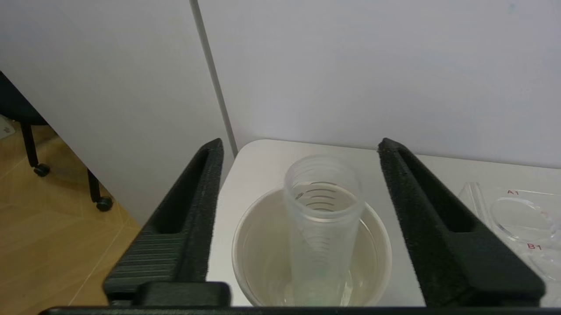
Measured from the camera, is pixel (30, 29) farther than pixel (384, 74)? True or false?
True.
Now determine: pixel (277, 117) or pixel (66, 181), which is farther from the camera?
Pixel (66, 181).
What distance is pixel (65, 216) from the camera at? No need to be exact.
About 1251 mm.
What's the camera depth reading for pixel (359, 176)? No need to be exact.
About 293 mm.
Where along the depth axis is pixel (279, 77), counting from the camera? No need to be exact.
About 272 mm.
Checking: how far is pixel (359, 176) from pixel (66, 181)? No need to be exact.
About 1595 mm.
